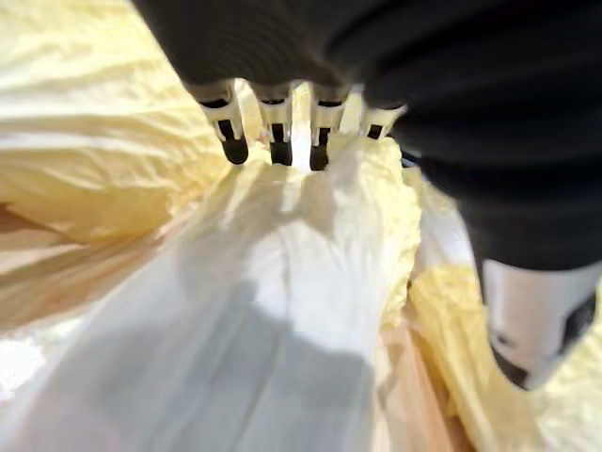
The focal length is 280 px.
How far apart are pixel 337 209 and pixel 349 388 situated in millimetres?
85

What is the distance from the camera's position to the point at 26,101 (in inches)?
4.51

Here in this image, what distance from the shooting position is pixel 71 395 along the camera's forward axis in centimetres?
8.6

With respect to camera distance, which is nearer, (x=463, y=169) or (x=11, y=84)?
(x=463, y=169)

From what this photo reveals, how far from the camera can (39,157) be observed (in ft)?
0.385

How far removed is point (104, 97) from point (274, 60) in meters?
0.116

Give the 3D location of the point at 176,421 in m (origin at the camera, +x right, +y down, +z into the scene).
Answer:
(-0.040, 0.056, 0.085)

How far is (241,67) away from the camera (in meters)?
0.072

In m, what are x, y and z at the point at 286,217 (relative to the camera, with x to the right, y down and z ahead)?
(-0.011, -0.009, 0.145)

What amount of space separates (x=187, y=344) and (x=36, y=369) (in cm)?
6.4

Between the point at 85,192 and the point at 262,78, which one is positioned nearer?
the point at 262,78

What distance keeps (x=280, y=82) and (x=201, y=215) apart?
0.085 m

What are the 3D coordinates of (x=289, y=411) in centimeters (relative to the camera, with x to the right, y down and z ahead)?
(-0.7, 5.9, 9.6)

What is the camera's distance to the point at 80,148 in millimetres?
127

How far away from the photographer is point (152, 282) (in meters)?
0.114

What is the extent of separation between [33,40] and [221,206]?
107 millimetres

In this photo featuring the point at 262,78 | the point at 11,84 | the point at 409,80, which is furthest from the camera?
the point at 11,84

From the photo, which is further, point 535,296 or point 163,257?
point 163,257

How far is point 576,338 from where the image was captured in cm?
7.1

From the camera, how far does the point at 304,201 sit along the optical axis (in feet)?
0.499

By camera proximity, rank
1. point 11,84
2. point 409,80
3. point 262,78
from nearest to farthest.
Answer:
point 409,80 → point 262,78 → point 11,84

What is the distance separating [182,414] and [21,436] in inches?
1.68

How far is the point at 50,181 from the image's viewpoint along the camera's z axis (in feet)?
0.402
